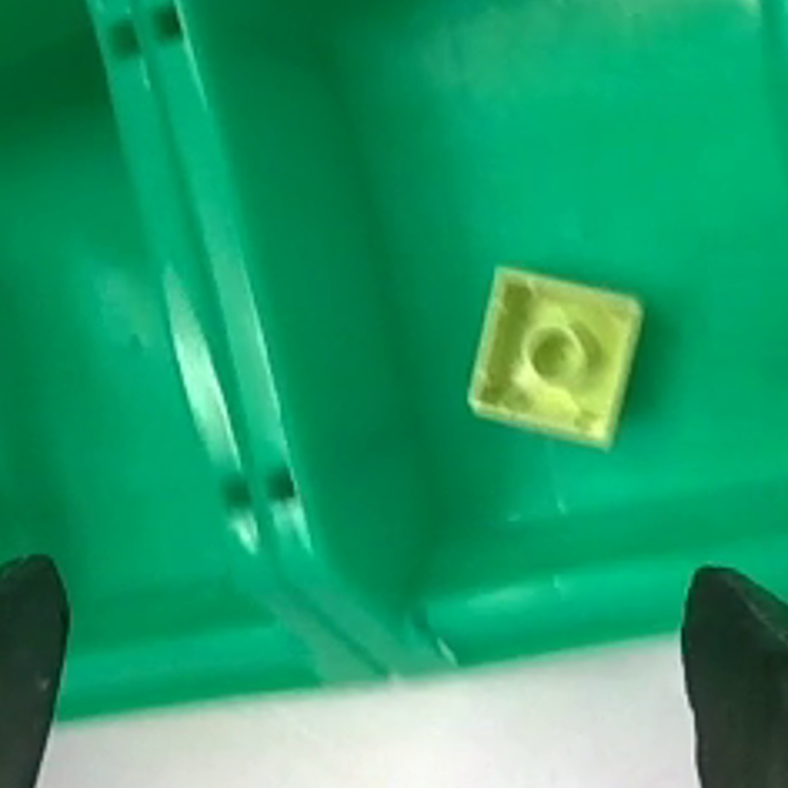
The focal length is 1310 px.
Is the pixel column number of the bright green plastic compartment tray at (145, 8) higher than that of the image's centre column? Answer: no
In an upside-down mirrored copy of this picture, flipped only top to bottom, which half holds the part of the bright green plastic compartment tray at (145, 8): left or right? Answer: left
